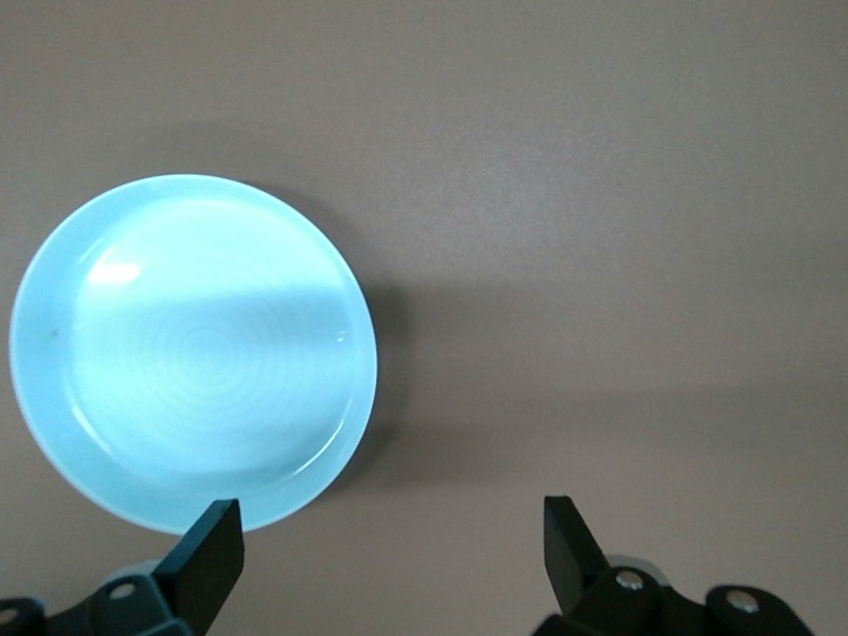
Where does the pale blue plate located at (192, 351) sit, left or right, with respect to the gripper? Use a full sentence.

The lateral correction needed for the pale blue plate located at (192, 351) is to the left.

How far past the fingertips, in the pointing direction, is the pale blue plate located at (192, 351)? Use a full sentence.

The axial distance from the jaws to the pale blue plate located at (192, 351) is 117 millimeters.

